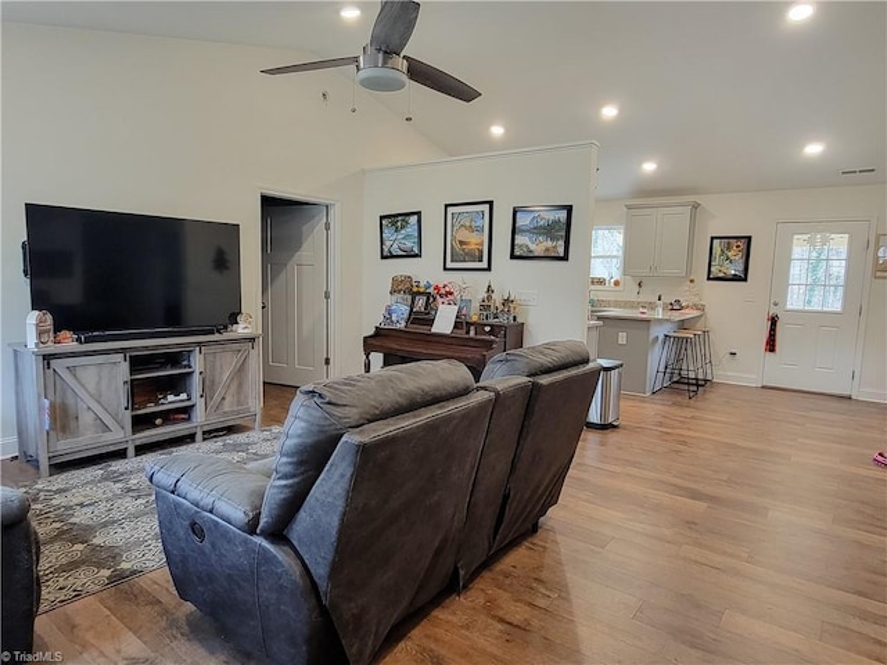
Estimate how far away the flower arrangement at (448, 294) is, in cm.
516.0
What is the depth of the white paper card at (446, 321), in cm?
499.6
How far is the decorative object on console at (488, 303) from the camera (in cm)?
493.0
